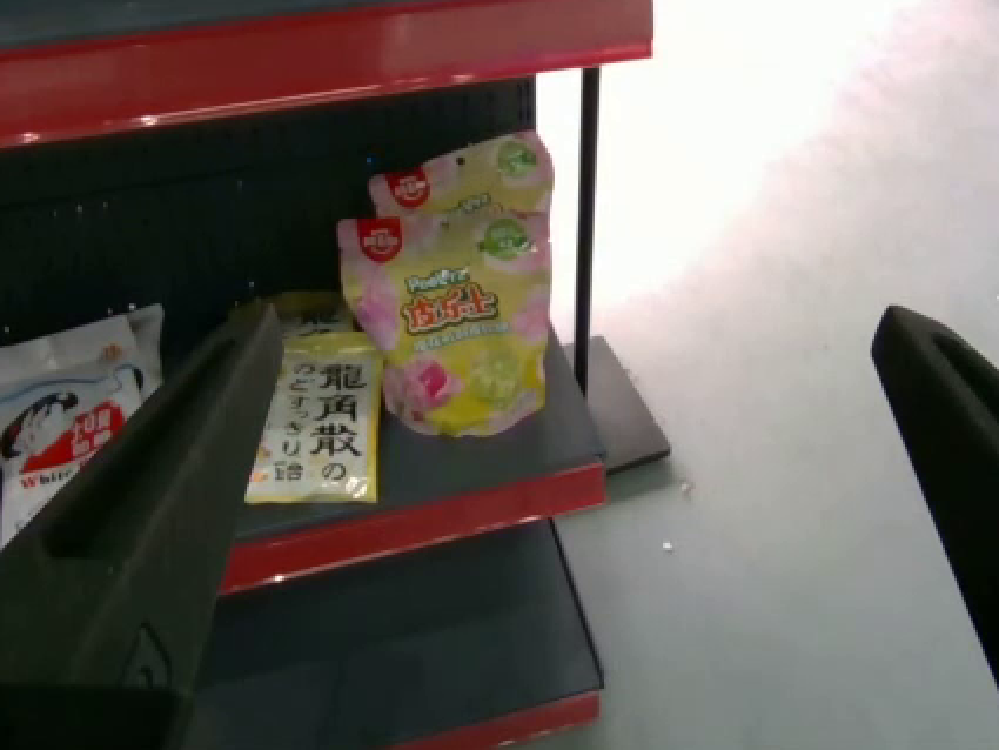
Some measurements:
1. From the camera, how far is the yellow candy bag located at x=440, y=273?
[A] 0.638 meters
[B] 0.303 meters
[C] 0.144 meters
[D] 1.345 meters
[A]
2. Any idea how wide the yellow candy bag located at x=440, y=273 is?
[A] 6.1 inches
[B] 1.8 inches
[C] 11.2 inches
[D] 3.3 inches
[A]
